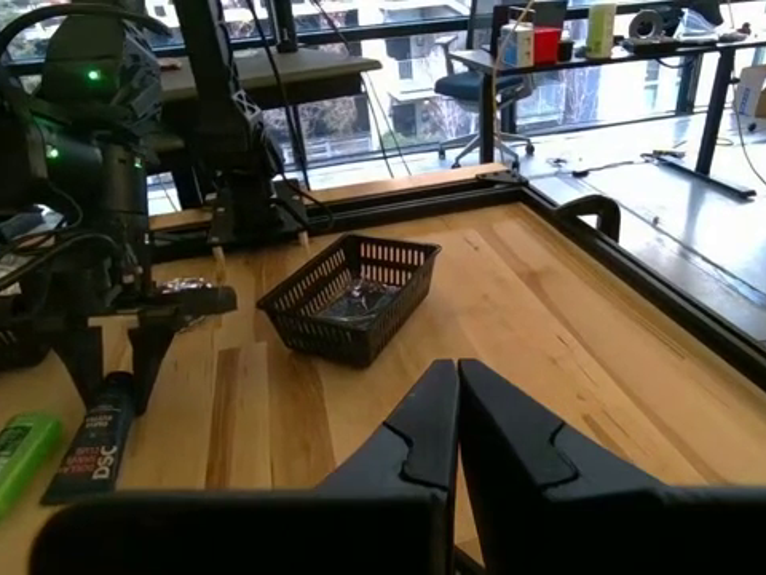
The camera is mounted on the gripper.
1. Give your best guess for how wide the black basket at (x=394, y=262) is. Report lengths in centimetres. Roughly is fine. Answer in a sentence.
Side to side, the width of the black basket at (x=394, y=262) is about 17 centimetres.
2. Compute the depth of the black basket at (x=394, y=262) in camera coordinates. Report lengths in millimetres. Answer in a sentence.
From the lens, the black basket at (x=394, y=262) is about 538 millimetres away.
